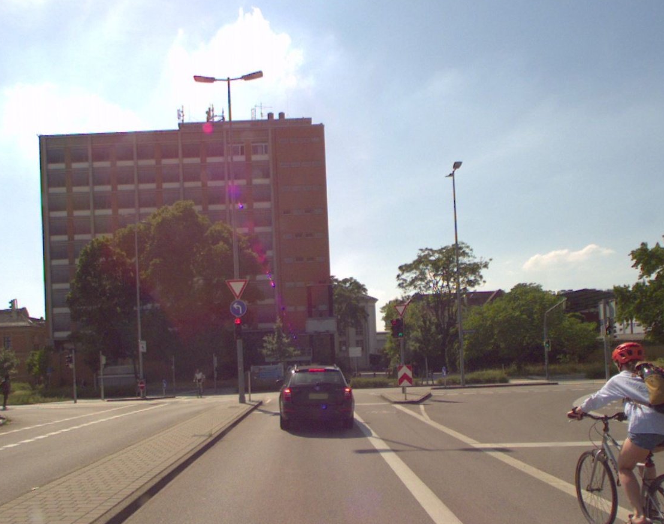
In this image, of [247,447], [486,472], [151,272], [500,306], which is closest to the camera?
[486,472]

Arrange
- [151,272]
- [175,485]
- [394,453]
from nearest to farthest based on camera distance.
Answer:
[175,485], [394,453], [151,272]

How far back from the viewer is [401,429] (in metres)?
12.8

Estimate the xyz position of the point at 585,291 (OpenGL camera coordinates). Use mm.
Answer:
(34417, -4341, -81955)

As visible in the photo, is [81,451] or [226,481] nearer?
[226,481]

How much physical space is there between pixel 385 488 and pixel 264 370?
52644 millimetres

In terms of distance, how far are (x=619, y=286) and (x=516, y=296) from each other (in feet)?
37.5

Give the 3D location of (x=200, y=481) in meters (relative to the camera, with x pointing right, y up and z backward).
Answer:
(-1.71, -2.77, -7.06)

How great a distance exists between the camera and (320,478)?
719cm

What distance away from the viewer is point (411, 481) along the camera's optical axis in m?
6.98

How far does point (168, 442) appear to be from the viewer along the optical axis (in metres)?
9.93

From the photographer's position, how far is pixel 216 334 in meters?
59.6

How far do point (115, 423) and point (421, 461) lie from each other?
35.1 ft

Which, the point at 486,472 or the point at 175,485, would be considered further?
the point at 486,472

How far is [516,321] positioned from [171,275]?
33052 millimetres

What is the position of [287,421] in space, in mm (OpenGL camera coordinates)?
(-1046, -3639, -13072)

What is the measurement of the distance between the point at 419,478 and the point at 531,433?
18.1 ft

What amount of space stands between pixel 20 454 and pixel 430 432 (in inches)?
321

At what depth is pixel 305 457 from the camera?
889cm

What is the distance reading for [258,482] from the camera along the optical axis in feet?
23.0

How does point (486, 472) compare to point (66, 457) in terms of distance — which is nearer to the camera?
point (486, 472)

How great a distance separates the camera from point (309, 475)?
24.2 ft

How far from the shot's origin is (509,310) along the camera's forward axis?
51.0 meters
